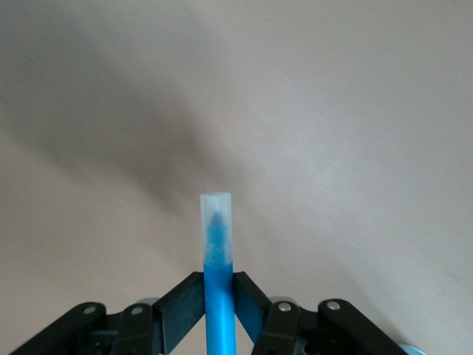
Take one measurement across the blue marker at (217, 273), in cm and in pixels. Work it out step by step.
Actual size ≈ 1.5 cm
Endpoints: (203, 274), (233, 273)
Size in pixels = √((233 − 203)² + (274 − 273)²) = 30 px
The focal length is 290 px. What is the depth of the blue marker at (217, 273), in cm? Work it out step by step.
Depth = focal length × actual size ÷ size in pixels = 290 × 1.5 ÷ 30 = 14.5 cm
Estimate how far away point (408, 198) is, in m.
0.25
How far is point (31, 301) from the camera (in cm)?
26.2
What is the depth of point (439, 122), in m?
0.23
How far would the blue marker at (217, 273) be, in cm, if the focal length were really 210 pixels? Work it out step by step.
Depth = focal length × actual size ÷ size in pixels = 210 × 1.5 ÷ 30 = 10.5 cm
